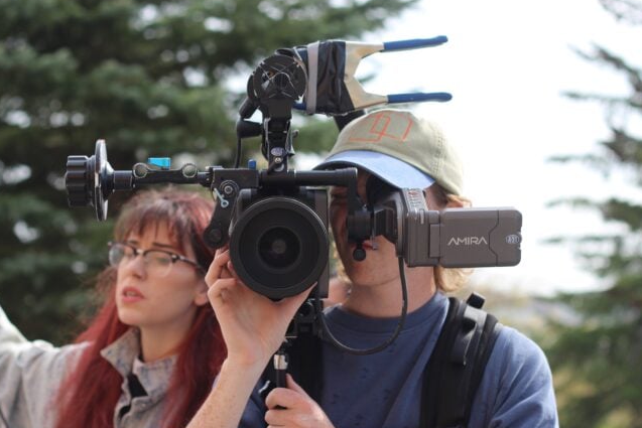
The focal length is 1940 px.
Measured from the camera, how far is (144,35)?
20.3m

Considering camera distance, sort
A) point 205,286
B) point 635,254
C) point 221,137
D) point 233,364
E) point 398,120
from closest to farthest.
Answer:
point 233,364, point 398,120, point 205,286, point 221,137, point 635,254

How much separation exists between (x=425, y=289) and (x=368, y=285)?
0.25m

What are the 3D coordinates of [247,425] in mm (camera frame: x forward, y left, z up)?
(4229, 160, -461)

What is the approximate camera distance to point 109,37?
20.3 meters

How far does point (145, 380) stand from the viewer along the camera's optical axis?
5.78 metres

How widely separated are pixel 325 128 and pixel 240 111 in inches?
559

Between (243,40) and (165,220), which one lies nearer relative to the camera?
(165,220)

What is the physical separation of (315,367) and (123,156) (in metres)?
15.6

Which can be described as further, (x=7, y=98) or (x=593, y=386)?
(x=593, y=386)

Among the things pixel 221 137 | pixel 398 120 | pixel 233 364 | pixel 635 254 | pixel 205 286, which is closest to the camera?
pixel 233 364

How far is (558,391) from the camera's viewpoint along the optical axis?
34235 millimetres

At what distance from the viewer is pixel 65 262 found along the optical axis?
18561 millimetres

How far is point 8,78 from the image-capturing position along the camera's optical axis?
62.4ft

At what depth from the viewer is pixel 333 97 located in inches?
168

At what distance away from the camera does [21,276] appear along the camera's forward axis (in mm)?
19000

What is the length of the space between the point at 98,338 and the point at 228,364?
89.9 inches

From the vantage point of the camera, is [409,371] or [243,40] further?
[243,40]

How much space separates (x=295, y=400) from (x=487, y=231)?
1.88 ft

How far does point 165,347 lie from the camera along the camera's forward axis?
5942 millimetres

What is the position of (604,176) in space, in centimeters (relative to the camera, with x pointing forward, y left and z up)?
(3341, -488, 64)

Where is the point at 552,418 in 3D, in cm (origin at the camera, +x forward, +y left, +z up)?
(394, -47, -42)

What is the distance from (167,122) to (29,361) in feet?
43.6
